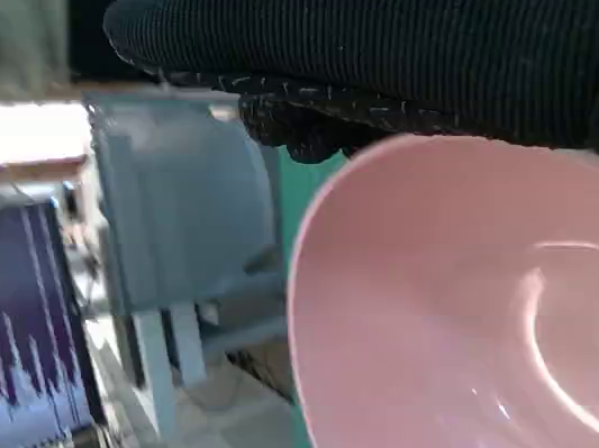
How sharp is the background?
Quite blurry.
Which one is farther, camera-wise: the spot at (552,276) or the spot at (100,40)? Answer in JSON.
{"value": "spot at (100,40)"}
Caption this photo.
A smooth pink bowl seen up close beneath a ribbed black gripper, with a blurry room behind.
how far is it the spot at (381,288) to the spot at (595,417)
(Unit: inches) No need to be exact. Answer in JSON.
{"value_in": 3}
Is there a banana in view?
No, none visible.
